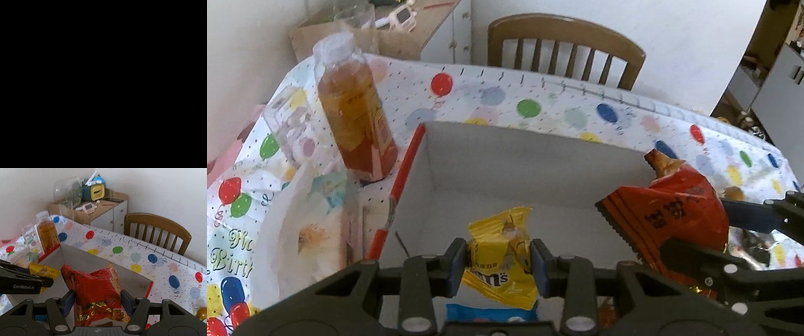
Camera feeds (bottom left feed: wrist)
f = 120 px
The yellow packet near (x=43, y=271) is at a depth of 21cm.
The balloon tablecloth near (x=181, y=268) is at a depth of 40cm.
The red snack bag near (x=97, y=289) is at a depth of 13cm.
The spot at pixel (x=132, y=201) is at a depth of 105cm.
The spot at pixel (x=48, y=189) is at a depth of 70cm.
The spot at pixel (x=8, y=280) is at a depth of 10cm.
